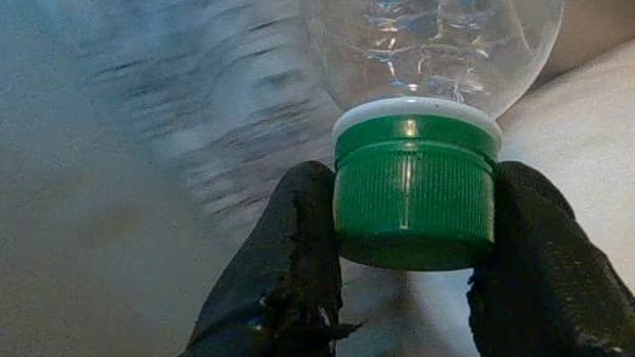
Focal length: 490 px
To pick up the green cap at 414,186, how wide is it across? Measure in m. 0.027 metres or so.
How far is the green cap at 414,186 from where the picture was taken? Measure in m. Roughly 0.075 metres.
